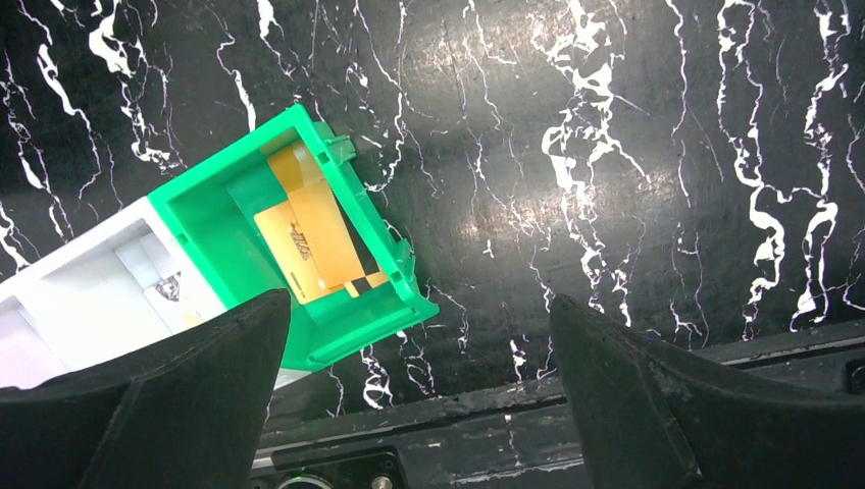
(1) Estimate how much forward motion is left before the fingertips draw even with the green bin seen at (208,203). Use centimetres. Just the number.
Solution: 14.9
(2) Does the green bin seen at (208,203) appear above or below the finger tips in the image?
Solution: above
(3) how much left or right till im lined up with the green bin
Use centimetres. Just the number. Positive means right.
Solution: -15.6
